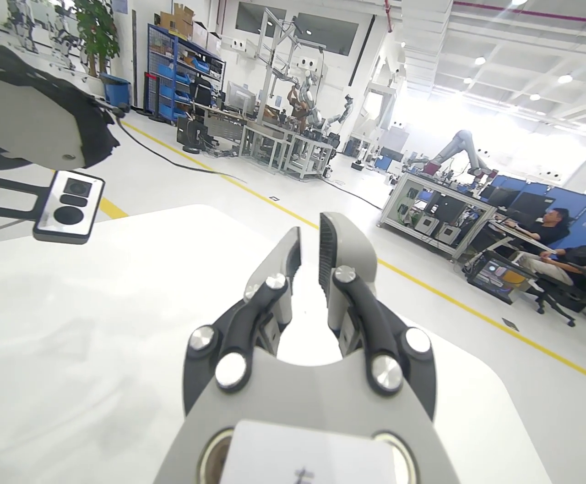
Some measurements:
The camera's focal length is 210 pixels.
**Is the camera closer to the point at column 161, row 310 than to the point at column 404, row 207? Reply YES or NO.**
YES

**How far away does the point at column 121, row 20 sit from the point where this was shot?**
12.4 feet

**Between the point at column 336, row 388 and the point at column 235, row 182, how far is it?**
10.3 feet

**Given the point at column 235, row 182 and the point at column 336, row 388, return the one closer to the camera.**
the point at column 336, row 388

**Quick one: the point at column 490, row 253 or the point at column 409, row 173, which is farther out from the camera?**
the point at column 409, row 173

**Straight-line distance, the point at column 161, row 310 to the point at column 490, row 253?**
10.7 feet

